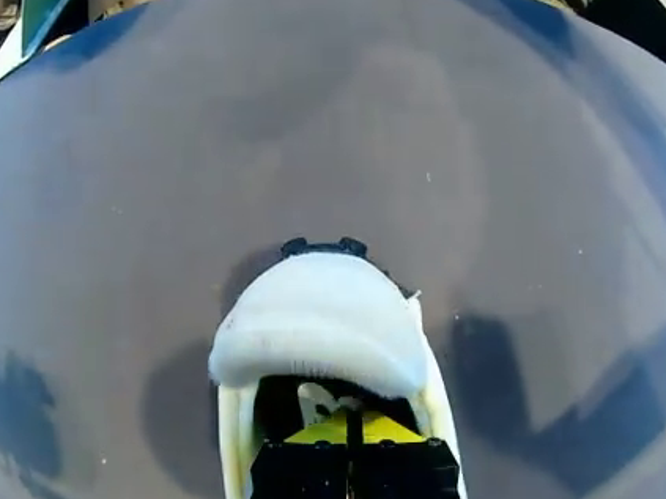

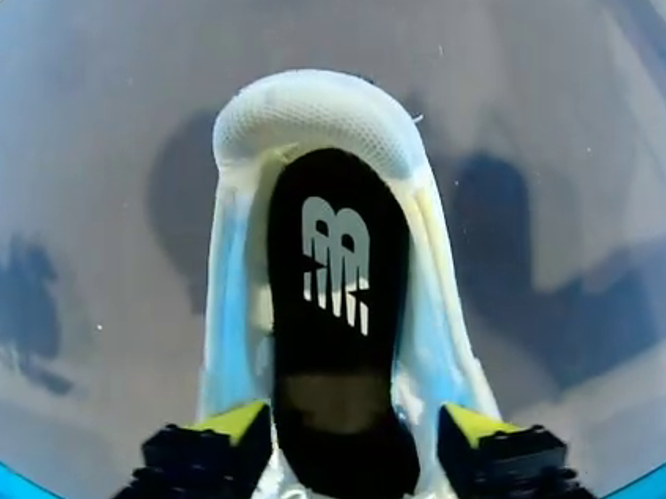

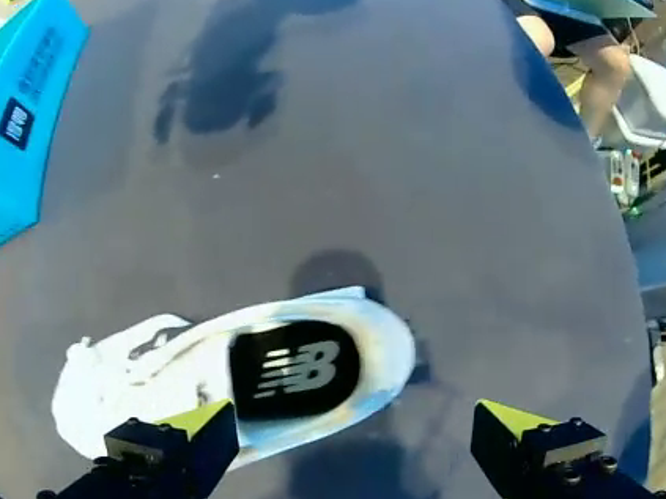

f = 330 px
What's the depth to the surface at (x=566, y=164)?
The depth is 27.7 cm.
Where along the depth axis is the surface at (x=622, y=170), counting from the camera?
70.4 cm or so.
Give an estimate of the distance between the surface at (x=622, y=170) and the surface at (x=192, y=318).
It's about 112.6 cm.
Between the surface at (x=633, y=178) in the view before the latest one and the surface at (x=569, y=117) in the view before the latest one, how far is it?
That's roughly 7.7 cm.
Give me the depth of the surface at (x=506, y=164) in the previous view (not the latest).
It's 17.2 cm away.
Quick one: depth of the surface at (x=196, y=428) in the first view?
Around 15.9 cm.
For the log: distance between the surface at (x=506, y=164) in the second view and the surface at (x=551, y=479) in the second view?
~16.7 cm
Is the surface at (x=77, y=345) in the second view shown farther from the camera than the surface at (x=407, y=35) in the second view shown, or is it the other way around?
That would be the surface at (x=77, y=345) in the second view shown.
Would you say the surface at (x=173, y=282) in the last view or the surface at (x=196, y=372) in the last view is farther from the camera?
The surface at (x=173, y=282) in the last view is more distant.
